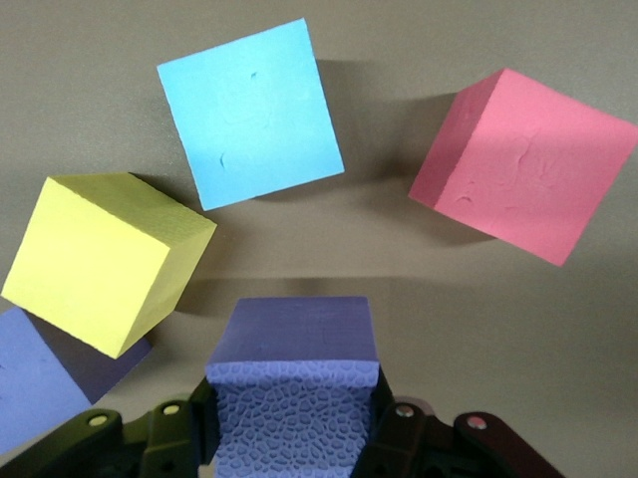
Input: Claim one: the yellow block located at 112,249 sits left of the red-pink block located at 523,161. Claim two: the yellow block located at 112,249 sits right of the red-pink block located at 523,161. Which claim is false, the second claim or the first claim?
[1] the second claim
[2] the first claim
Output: [1]
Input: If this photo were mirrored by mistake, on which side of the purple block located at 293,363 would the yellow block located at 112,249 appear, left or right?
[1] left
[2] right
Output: [2]
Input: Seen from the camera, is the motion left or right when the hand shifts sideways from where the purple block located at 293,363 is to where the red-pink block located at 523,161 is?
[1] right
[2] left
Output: [1]
